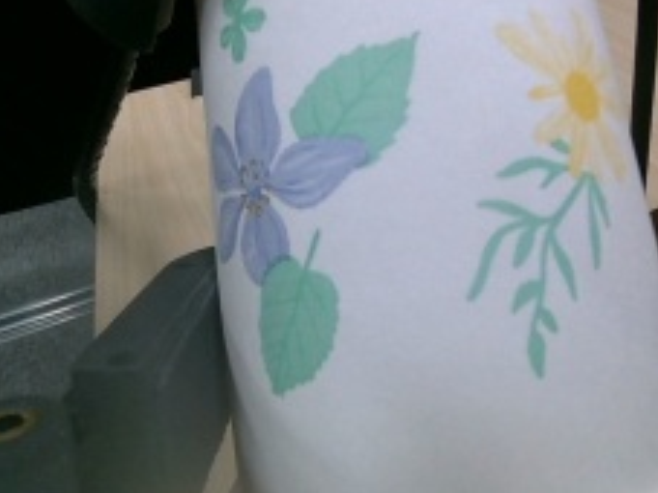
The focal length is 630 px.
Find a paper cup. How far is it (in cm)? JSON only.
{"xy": [482, 450], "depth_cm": 5.4}
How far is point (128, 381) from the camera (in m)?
0.06
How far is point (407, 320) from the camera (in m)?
0.06
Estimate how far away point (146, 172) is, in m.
0.35
